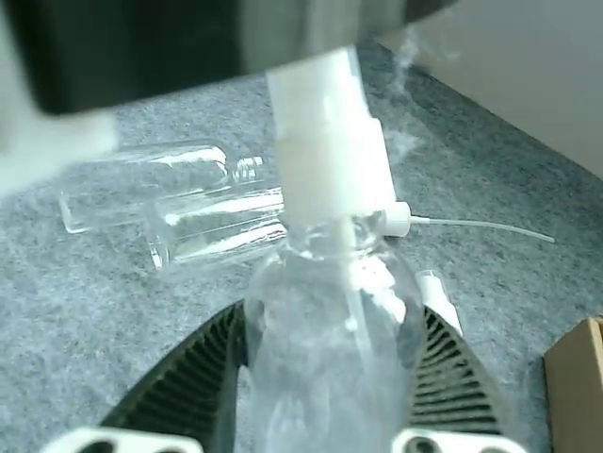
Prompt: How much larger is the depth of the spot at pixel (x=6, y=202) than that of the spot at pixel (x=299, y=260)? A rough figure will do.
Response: 13 centimeters

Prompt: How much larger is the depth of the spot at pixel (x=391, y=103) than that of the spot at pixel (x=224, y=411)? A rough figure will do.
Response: 31 centimeters

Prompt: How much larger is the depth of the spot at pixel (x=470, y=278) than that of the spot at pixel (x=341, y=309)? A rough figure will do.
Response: 18 centimeters

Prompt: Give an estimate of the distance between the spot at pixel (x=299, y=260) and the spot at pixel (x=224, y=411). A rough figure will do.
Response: 4 centimeters

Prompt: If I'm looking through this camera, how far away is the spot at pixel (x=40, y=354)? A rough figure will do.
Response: 18 centimeters

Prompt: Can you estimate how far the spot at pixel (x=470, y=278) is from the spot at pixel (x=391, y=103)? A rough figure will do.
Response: 20 centimeters

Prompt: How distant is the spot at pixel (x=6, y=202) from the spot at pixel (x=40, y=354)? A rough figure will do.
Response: 10 centimeters

